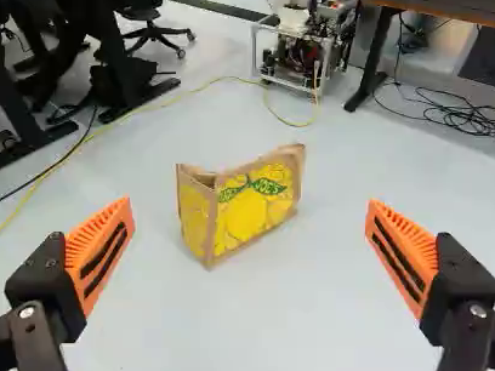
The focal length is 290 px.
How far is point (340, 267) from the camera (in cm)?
102.3
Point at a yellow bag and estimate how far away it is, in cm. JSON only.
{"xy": [227, 207], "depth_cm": 99.4}
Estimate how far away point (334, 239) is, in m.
1.104
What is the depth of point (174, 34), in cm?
246.3
